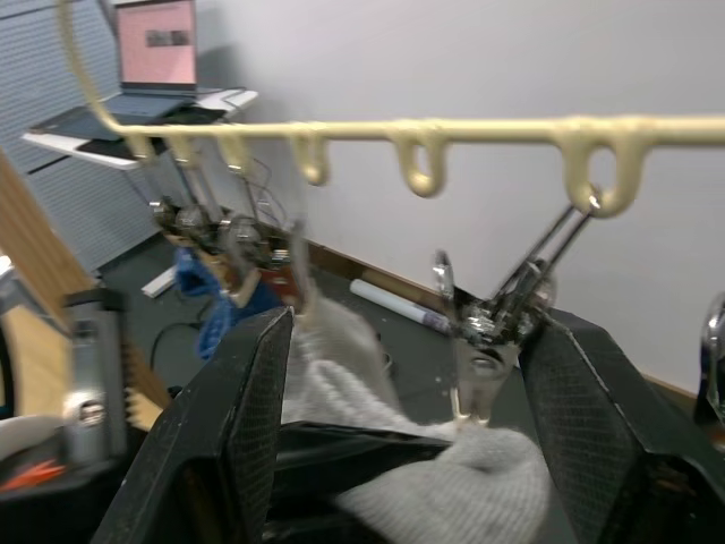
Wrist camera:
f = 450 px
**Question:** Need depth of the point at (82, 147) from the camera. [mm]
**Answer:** It's roughly 946 millimetres from the lens.

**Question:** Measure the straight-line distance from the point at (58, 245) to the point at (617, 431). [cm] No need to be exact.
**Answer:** It's about 54 centimetres.

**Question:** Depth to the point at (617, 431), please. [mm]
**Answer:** Roughly 62 millimetres from the viewpoint.

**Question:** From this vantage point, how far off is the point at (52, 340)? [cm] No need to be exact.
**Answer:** 47 centimetres or so.

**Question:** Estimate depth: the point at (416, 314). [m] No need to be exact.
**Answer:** Looks like 1.04 metres.

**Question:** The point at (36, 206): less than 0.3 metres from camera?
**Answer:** No.

